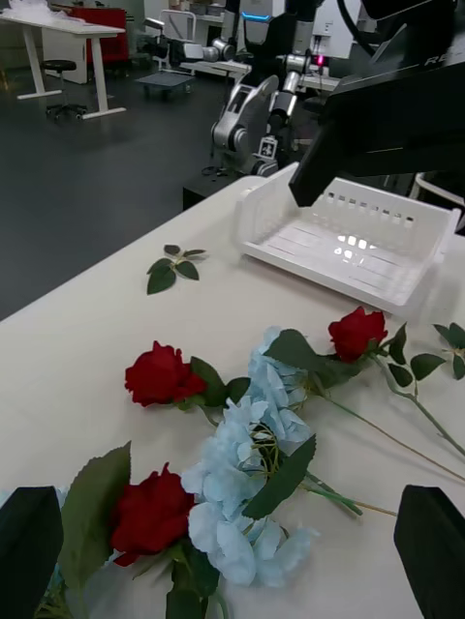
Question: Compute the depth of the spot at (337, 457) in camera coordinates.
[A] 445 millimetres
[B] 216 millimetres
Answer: A

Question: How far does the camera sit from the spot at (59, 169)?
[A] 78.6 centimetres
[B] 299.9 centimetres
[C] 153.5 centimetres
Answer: B

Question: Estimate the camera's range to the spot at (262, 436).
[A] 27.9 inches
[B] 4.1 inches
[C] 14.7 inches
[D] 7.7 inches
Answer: C

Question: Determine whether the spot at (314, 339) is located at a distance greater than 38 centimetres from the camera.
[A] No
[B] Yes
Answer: B

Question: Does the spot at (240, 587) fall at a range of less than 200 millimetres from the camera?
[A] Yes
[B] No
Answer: B

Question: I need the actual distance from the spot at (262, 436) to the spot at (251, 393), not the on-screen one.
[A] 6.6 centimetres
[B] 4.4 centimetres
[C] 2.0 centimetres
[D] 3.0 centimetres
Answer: A

